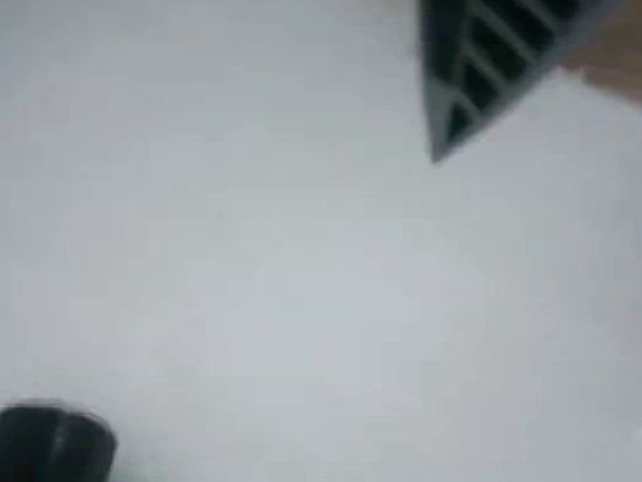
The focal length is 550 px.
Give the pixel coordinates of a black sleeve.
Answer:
(37, 471)

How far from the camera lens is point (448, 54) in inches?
3.12

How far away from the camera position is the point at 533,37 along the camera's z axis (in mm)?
68

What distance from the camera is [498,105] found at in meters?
0.08

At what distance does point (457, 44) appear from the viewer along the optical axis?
0.08 meters

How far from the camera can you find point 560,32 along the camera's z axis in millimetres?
65

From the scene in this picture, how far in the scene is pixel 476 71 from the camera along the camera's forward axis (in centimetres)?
7.7

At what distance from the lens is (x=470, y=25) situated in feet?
0.24
